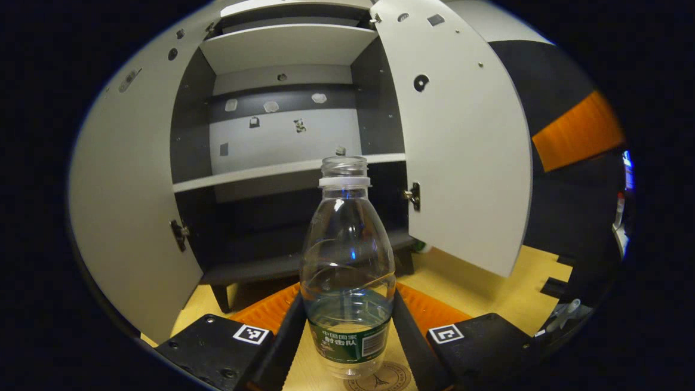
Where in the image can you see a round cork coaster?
[385,380]

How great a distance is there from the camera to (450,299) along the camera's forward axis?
12.22 inches

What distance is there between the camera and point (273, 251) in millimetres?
387

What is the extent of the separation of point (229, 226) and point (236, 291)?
0.228m

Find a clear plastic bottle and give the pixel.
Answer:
(347, 265)

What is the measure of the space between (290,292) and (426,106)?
0.361 metres

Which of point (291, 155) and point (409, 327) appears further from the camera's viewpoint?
point (291, 155)

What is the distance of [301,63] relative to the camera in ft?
1.699

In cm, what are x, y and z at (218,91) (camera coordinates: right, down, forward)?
(-43.1, -40.4, 43.5)

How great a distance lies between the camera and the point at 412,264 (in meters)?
0.437

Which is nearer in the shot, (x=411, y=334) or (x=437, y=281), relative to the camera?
(x=411, y=334)

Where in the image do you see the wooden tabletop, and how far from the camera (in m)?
(475, 288), 0.318 m

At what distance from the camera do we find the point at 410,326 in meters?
0.082

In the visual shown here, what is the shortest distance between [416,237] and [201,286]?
0.609 m

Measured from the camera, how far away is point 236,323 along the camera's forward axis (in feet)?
0.221

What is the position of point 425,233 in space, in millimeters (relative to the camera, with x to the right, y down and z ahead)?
(154, 85, 348)

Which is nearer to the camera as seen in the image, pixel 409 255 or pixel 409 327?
pixel 409 327

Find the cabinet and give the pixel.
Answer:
(283, 163)

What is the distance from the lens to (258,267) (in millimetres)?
317

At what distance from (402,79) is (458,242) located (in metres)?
0.371

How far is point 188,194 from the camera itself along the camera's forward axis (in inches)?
11.15
